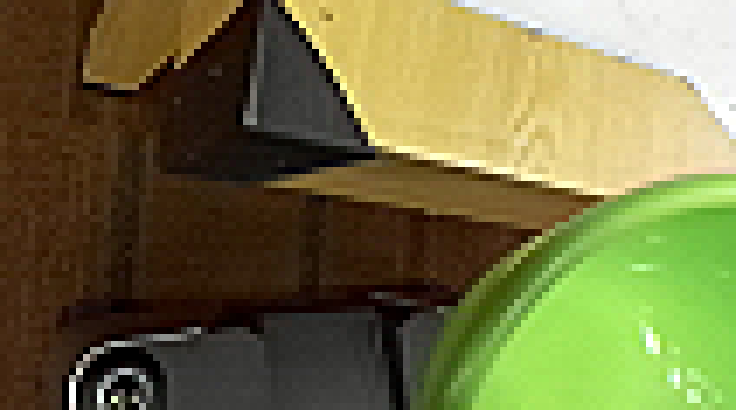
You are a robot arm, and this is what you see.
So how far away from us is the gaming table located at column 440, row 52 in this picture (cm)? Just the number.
26.3
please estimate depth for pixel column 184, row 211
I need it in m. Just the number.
0.986
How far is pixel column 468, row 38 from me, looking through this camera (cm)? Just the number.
27.1
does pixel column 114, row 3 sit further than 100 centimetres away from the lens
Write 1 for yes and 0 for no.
0
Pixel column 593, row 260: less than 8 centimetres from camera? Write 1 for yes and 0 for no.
0
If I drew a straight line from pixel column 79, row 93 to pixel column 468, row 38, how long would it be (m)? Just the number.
0.810
